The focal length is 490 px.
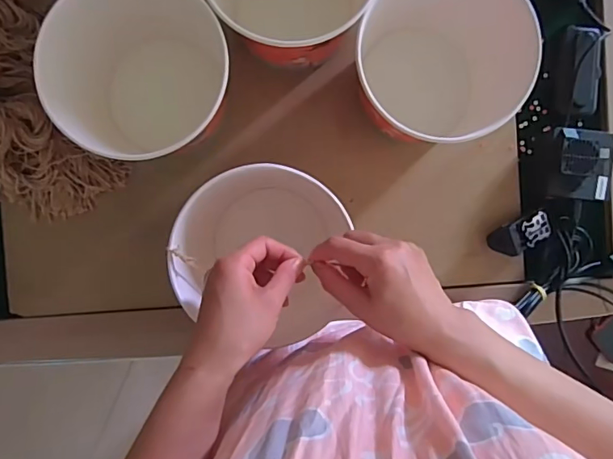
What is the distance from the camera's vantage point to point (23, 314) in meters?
0.564

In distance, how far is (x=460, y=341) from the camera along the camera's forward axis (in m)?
0.369

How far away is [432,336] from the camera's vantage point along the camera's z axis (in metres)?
0.373

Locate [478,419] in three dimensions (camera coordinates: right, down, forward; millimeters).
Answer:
(107, 118, 305)

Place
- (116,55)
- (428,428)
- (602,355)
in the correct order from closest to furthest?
(428,428) → (116,55) → (602,355)

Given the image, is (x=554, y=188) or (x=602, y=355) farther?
(x=602, y=355)

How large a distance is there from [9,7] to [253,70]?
9.69 inches

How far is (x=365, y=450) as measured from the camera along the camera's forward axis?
296mm

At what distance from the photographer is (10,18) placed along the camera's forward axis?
0.485 metres

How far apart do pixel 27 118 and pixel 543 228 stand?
0.564m

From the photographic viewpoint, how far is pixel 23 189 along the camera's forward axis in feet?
1.756

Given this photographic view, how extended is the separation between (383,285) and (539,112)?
34.9 centimetres

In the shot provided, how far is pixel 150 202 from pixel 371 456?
1.270 ft

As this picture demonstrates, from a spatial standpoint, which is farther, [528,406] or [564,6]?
[564,6]

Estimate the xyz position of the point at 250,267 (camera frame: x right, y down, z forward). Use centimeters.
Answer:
(-4.3, 3.0, 38.4)

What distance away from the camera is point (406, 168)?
55.7 cm

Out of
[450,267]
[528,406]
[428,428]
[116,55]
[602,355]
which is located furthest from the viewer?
[602,355]

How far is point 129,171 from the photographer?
55.1 centimetres

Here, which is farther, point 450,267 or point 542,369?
point 450,267

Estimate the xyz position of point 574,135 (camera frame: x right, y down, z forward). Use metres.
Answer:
(0.291, -0.103, 0.525)

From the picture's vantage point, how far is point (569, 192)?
0.547 metres

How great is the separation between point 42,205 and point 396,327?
41.0 centimetres

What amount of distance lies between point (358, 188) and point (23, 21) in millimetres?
393
